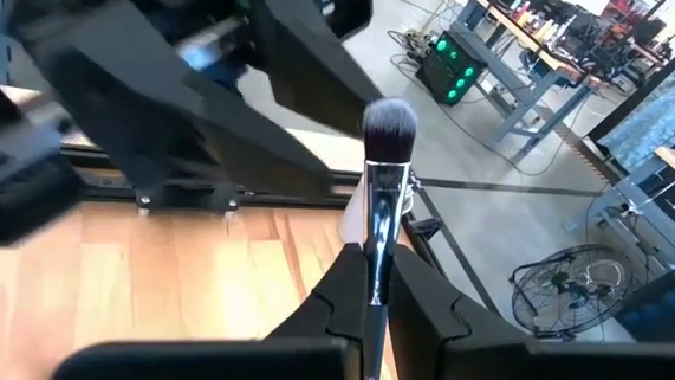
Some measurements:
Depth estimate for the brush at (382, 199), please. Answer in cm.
The brush at (382, 199) sits about 9.0 centimetres away.
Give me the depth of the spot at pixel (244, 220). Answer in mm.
535 millimetres from the camera.
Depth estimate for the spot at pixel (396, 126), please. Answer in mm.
It's roughly 85 millimetres from the lens.
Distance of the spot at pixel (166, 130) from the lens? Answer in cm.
Depth: 12.0 centimetres.
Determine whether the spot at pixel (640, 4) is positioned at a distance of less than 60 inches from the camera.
No
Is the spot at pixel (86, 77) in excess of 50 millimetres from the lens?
Yes
